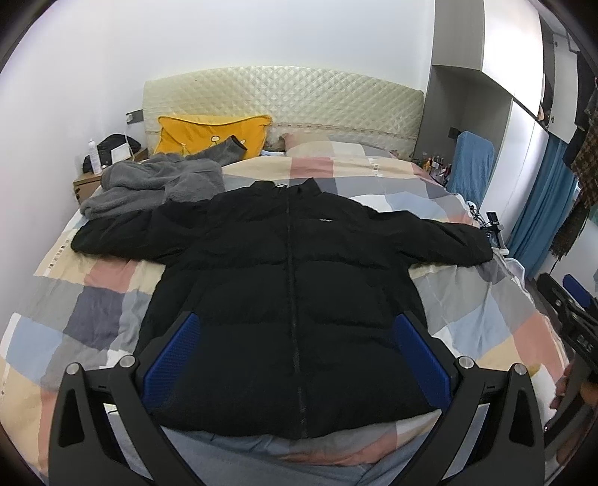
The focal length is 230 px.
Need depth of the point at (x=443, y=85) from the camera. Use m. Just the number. 1.006
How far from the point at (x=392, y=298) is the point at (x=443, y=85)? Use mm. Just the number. 1522
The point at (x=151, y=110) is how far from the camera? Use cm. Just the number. 98.9
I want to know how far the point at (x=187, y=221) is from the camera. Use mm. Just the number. 550
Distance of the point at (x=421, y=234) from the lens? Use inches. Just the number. 21.1
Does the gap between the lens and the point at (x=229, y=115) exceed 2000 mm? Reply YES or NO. NO
